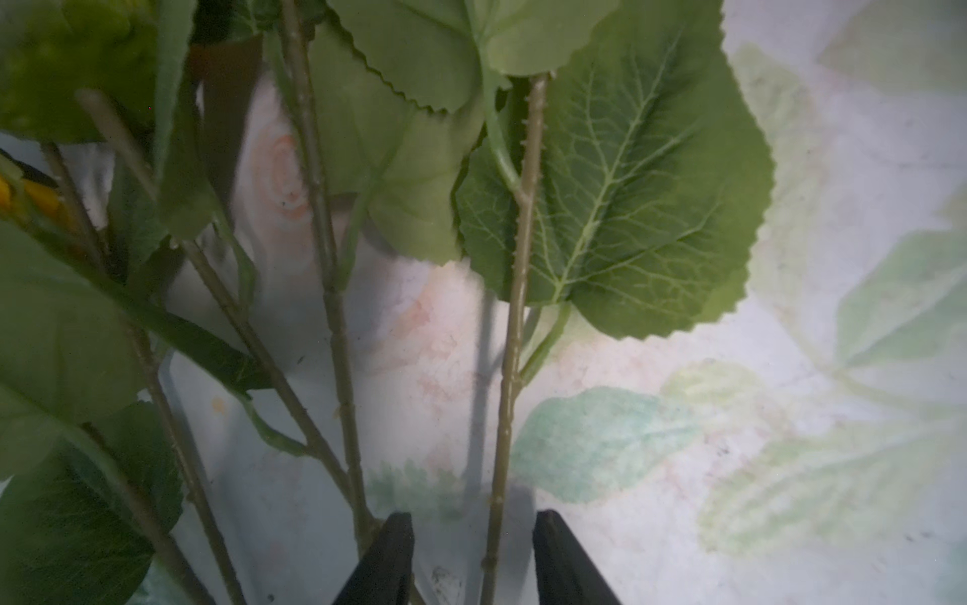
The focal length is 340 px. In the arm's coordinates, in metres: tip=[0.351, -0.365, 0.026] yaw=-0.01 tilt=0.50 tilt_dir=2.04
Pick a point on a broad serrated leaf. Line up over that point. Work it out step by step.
Broad serrated leaf: at (652, 200)
Where the gripper would land: (482, 494)
Error right in the picture ≈ 0.043 m
Error up in the picture ≈ 0.075 m
Picture right, in the arm's axes = (cos(yaw), sin(yaw)) = (cos(-0.01), sin(-0.01)) = (1.000, -0.010)
Picture up, in the arm's axes = (-sin(yaw), cos(yaw)) = (0.010, 1.000)
Move = error right × picture right + error up × picture up = 0.043 × (1.000, -0.010) + 0.075 × (0.010, 1.000) = (0.044, 0.075) m
Target = tip + move = (0.351, -0.365) + (0.044, 0.075) = (0.395, -0.290) m
Distance to move = √(0.044² + 0.075²) = 0.087 m
Lined up already (within 0.02 m)? 0.087 ≥ 0.02, so no
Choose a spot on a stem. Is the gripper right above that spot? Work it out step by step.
Stem: at (525, 192)
Where the gripper would land: (482, 494)
Error right in the picture ≈ 0.015 m
Error up in the picture ≈ 0.078 m
Picture right, in the arm's axes = (cos(yaw), sin(yaw)) = (cos(-0.01), sin(-0.01)) = (1.000, -0.010)
Picture up, in the arm's axes = (-sin(yaw), cos(yaw)) = (0.010, 1.000)
Move = error right × picture right + error up × picture up = 0.015 × (1.000, -0.010) + 0.078 × (0.010, 1.000) = (0.016, 0.078) m
Target = tip + move = (0.351, -0.365) + (0.016, 0.078) = (0.367, -0.287) m
Distance to move = √(0.016² + 0.078²) = 0.080 m
Lined up (within 0.02 m)? 0.080 ≥ 0.02, so no
